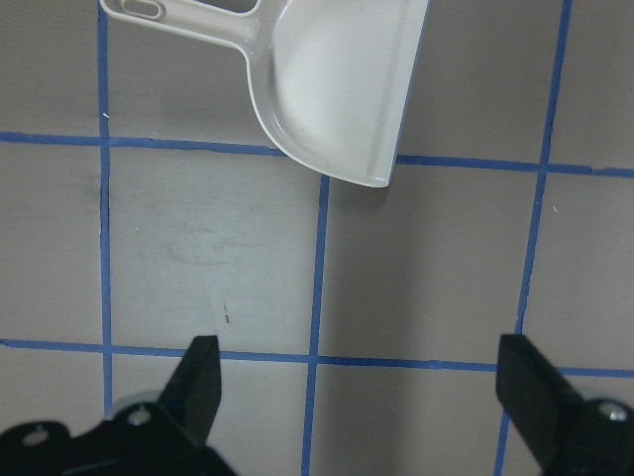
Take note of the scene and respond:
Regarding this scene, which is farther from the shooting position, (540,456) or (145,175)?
(145,175)

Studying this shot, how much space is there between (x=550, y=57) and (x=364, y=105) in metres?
0.205

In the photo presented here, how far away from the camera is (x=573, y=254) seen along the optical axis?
53.1 centimetres

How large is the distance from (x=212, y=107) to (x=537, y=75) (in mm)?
349

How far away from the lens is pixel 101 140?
1.633 feet

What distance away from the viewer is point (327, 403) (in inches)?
21.98

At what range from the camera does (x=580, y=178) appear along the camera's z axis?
0.516 m

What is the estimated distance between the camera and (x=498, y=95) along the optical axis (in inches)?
19.58

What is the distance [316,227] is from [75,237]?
269mm

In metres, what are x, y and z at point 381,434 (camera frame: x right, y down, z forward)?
(0.070, 0.244, 0.568)

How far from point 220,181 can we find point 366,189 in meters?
0.160

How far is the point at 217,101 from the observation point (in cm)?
49.3

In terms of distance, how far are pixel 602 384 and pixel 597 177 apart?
0.830 ft

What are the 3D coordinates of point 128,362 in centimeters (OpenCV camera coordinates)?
(-23.1, 14.9, 54.4)

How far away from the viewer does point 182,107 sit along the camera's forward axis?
49.3cm

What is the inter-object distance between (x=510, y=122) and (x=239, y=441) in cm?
48.8

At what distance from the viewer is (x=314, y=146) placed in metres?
0.501

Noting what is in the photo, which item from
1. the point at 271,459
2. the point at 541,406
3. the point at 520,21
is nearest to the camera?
the point at 541,406

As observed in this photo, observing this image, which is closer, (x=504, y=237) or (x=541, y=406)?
(x=541, y=406)

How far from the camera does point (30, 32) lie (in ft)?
1.563

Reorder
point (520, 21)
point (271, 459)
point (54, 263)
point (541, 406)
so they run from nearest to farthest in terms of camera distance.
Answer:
point (541, 406) < point (520, 21) < point (54, 263) < point (271, 459)

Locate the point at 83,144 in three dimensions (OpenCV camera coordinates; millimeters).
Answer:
(-259, -98, 498)

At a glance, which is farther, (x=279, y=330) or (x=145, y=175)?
(x=279, y=330)
